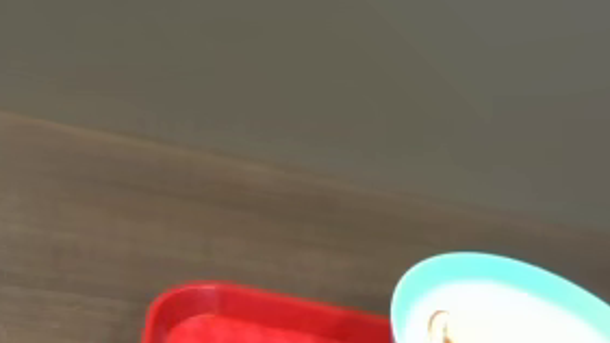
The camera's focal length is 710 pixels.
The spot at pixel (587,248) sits 0.67 m from the camera.
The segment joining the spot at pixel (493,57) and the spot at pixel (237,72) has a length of 0.21 m.
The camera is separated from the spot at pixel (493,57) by 0.62 m.
